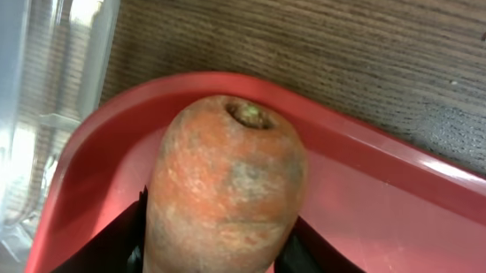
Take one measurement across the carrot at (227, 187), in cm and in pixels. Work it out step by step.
Real span ~ 3.7 cm
Edge pixels: (151, 181), (302, 193)
Apparent span = sqrt((302 - 151)**2 + (193 - 181)**2) = 151 px
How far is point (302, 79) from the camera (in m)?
0.093
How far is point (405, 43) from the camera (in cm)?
8.8
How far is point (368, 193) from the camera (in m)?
0.096
